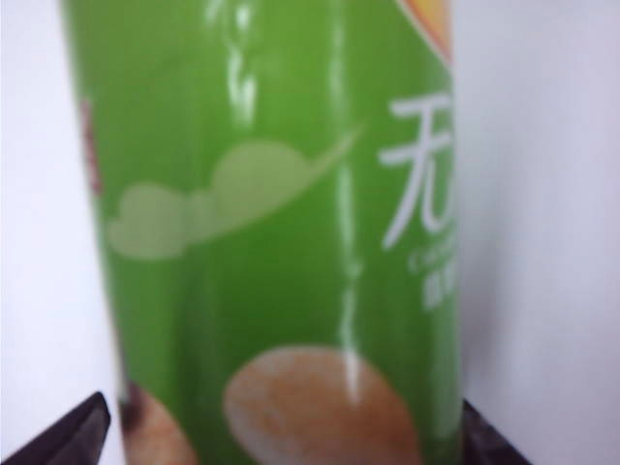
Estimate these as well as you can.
Question: am i right that the surface at (71, 277) is further from camera than the surface at (585, 410)
Answer: yep

Question: How far into the scene is the surface at (559, 370), counting from the camera? A rough figure will do.
Answer: 5 in

Question: how far between the surface at (507, 187) and the surface at (71, 277)
A rough figure will do.
Answer: 6 in

Question: How far is it from the surface at (84, 377) over to the surface at (585, 410)? A rough figure will do.
Answer: 7 in

Question: For this photo, is the surface at (84, 377) or the surface at (507, 187) closer to the camera?
Answer: the surface at (507, 187)

Question: What's the z-distance of the surface at (468, 347) from the camera? A rough figure will do.
Answer: 5 in

